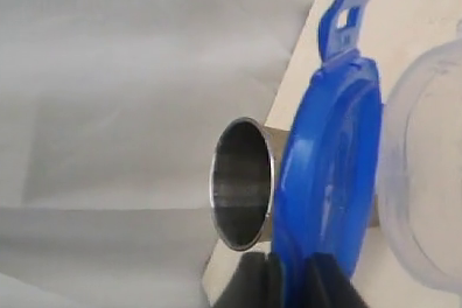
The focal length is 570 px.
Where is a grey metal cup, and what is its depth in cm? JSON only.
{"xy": [244, 175], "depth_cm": 42.7}
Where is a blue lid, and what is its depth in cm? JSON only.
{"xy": [314, 169], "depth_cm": 12.1}
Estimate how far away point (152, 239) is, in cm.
62.9
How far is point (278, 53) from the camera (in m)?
0.566
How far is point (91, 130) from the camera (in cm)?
51.6
